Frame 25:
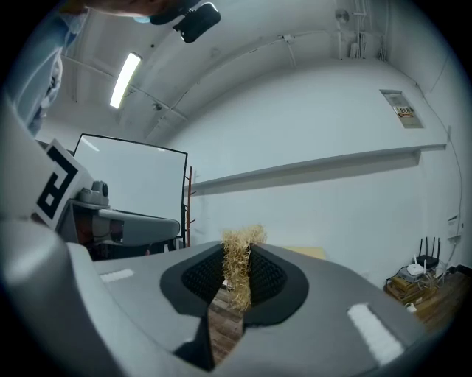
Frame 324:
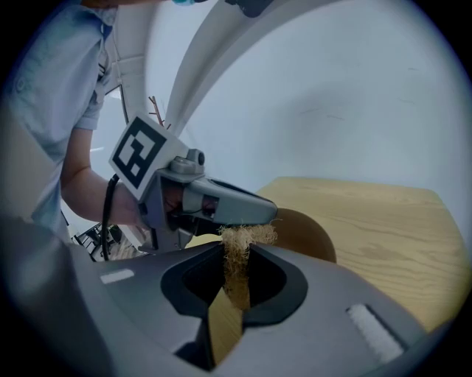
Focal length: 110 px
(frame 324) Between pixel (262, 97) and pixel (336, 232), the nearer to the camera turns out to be pixel (336, 232).
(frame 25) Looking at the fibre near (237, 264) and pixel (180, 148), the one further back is pixel (180, 148).
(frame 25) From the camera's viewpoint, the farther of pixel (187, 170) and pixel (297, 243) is pixel (187, 170).
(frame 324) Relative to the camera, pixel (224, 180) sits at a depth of 86 cm.
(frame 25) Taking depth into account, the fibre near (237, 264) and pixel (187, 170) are 175 cm apart.
